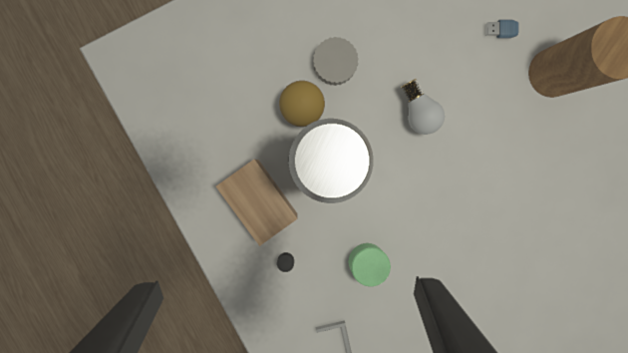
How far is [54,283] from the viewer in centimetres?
112.0

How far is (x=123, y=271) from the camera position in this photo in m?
1.129

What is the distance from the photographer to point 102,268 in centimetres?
112.5

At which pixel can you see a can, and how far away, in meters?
(331, 161), 0.207 meters

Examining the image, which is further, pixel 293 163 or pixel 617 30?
pixel 617 30

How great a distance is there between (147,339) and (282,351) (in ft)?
3.365

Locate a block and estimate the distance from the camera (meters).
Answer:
[257, 201], 0.304 meters

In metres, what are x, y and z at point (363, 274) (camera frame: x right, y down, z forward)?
(0.047, 0.094, 0.324)

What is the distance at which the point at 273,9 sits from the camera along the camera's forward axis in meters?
0.333

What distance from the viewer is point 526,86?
0.347m

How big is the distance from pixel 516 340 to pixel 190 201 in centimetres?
36.7

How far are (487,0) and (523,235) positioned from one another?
244 millimetres

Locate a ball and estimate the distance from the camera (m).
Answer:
(301,103), 0.295 m

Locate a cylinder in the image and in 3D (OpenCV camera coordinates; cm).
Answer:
(369, 264), at (5.3, 8.4, 32.4)

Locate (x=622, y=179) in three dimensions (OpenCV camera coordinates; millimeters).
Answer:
(323, 4, 355)

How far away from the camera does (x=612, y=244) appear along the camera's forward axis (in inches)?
14.05

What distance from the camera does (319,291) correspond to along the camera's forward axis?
0.345 m

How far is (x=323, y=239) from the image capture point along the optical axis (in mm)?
343

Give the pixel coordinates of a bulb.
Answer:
[423,110]

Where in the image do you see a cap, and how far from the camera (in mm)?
[285,262], 331 mm

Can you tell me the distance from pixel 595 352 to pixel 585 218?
0.471 ft

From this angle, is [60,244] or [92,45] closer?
[92,45]
